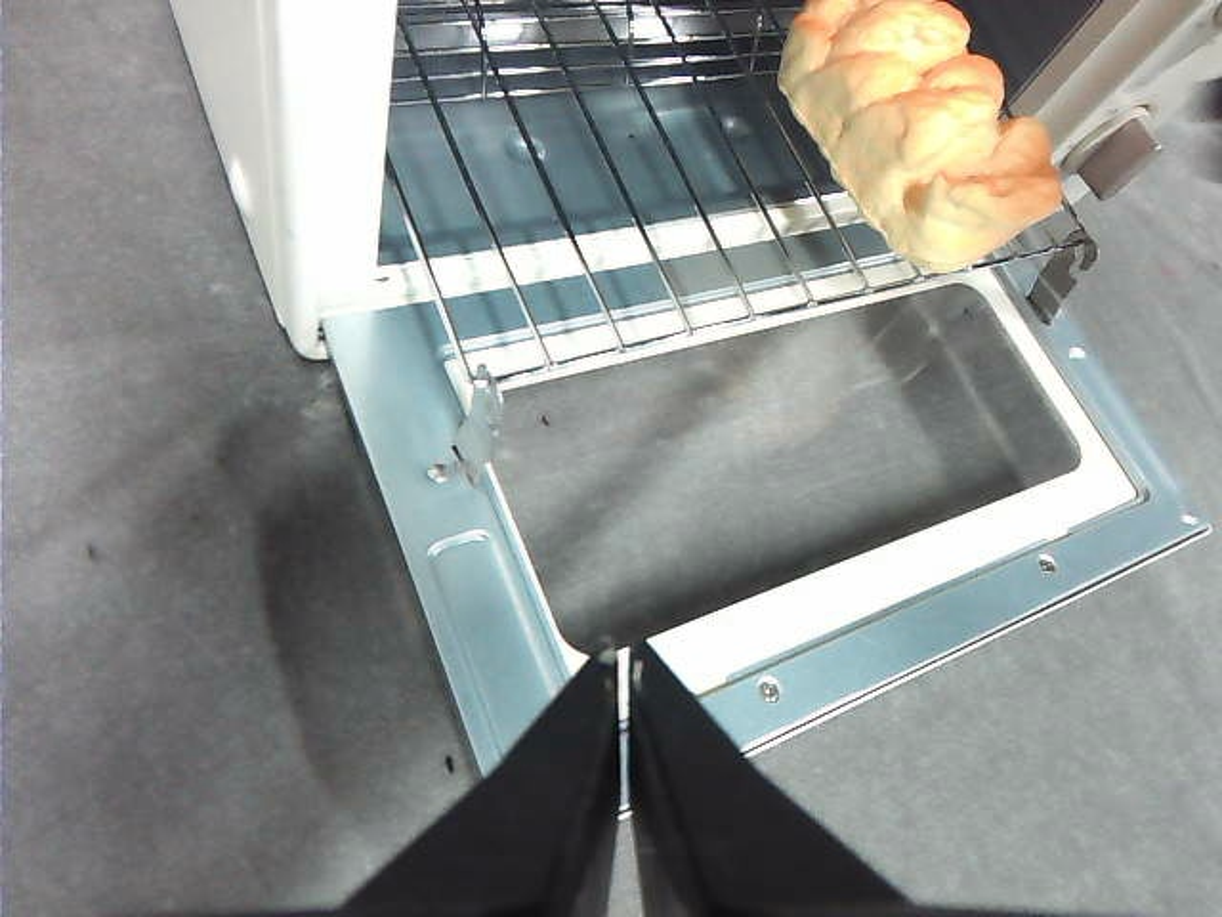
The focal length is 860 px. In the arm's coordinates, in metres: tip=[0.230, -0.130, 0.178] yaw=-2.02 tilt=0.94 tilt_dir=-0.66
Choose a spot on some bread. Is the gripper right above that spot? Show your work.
Bread: at (884, 85)
Going straight down, the gripper lands at: (486, 836)
Gap right in the picture ≈ 0.099 m
Gap up in the picture ≈ 0.218 m
Picture right, in the arm's axes = (cos(yaw), sin(yaw)) = (cos(-2.02), sin(-2.02)) = (-0.434, -0.901)
Picture up, in the arm's axes = (-sin(yaw), cos(yaw)) = (0.901, -0.434)
Move = gap right × picture right + gap up × picture up = 0.099 × (-0.434, -0.901) + 0.218 × (0.901, -0.434) = (0.153, -0.184) m
Goal = tip + move = (0.230, -0.130) + (0.153, -0.184) = (0.383, -0.314) m
Distance to move = √(0.153² + (-0.184)²) = 0.239 m
Lined up (within 0.02 m)? 0.239 ≥ 0.02, so no
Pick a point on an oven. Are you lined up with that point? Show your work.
Oven: at (663, 405)
Going straight down, the gripper lands at: (486, 836)
Gap right in the picture ≈ 0.056 m
Gap up in the picture ≈ 0.156 m
Picture right, in the arm's axes = (cos(yaw), sin(yaw)) = (cos(-2.02), sin(-2.02)) = (-0.434, -0.901)
Picture up, in the arm's axes = (-sin(yaw), cos(yaw)) = (0.901, -0.434)
Move = gap right × picture right + gap up × picture up = 0.056 × (-0.434, -0.901) + 0.156 × (0.901, -0.434) = (0.116, -0.118) m
Goal = tip + move = (0.230, -0.130) + (0.116, -0.118) = (0.346, -0.248) m
Distance to move = √(0.116² + (-0.118)²) = 0.165 m
Lined up (within 0.02 m)? 0.165 ≥ 0.02, so no
